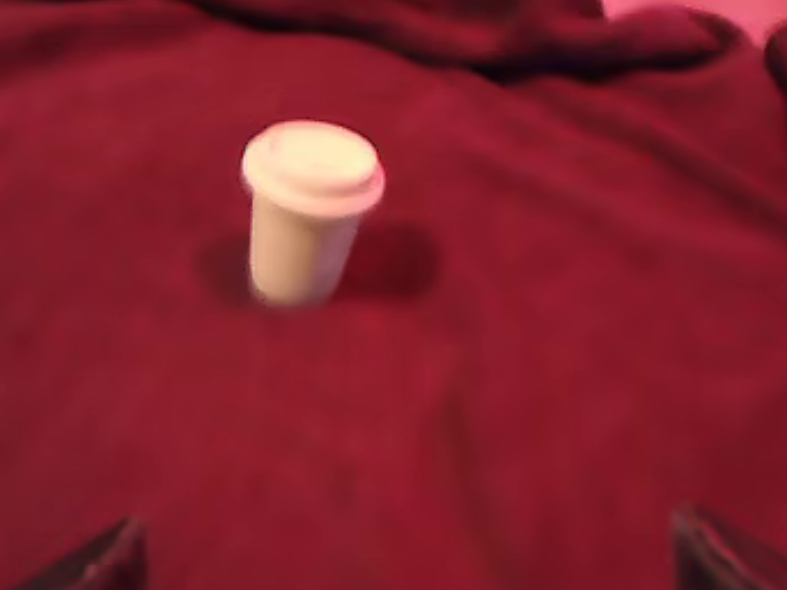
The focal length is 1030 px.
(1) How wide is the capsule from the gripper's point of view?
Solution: 29 mm.
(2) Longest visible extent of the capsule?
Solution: 47 mm.
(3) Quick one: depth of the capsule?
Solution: 250 mm.
